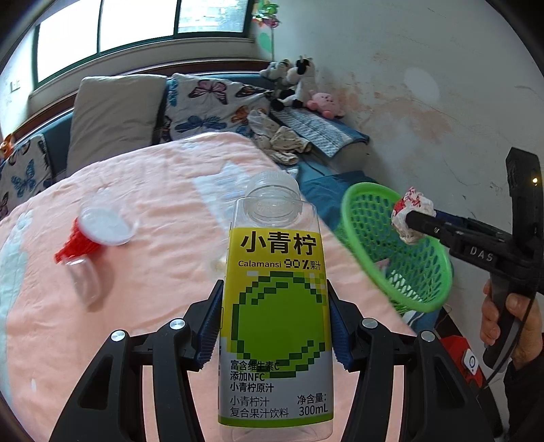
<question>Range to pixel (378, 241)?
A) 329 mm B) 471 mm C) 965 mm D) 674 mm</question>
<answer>B</answer>
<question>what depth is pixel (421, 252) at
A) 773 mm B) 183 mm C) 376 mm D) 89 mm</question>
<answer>C</answer>
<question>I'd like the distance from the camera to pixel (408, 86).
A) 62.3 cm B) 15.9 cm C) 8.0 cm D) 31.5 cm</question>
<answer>A</answer>
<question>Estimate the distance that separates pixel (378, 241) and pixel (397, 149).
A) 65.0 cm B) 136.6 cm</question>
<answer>A</answer>
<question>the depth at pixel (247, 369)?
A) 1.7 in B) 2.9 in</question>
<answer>B</answer>
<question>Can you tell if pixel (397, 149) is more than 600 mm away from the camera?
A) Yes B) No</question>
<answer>A</answer>
